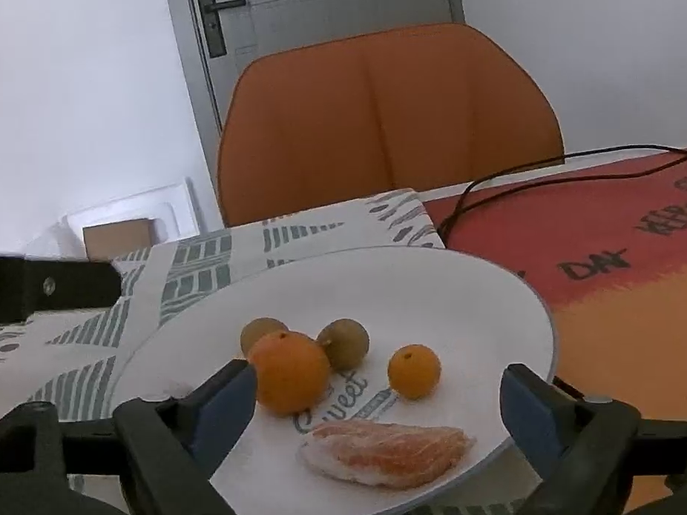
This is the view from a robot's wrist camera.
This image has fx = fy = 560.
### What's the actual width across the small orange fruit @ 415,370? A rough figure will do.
around 24 mm

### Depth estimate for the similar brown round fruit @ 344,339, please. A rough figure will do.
around 268 mm

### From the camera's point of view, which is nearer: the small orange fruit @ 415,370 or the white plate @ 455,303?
the small orange fruit

